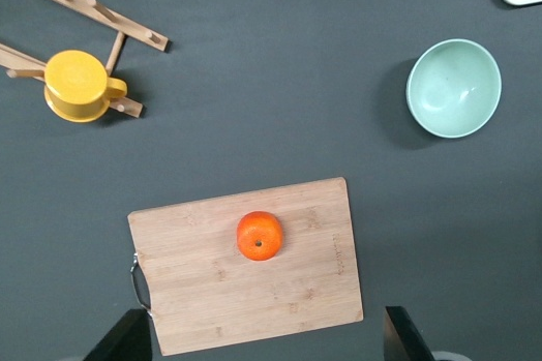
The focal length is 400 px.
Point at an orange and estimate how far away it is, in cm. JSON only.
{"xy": [260, 234], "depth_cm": 56.4}
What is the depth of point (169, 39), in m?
0.575
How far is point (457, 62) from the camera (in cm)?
59.3
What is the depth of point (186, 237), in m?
0.616
